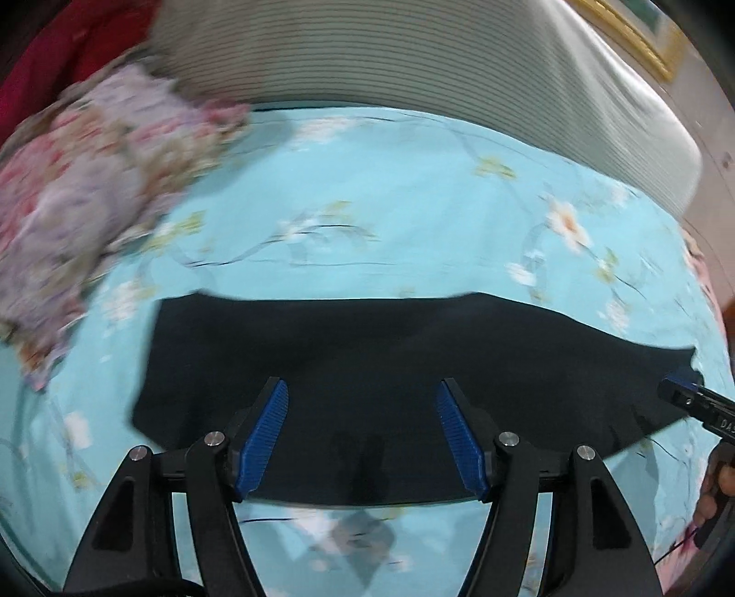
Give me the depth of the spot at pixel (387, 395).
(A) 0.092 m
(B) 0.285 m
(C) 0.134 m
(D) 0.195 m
D
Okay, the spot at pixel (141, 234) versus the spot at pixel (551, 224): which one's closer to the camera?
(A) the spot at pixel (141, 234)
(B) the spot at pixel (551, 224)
A
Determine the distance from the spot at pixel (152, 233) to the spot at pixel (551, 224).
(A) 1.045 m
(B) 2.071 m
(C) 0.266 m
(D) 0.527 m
D
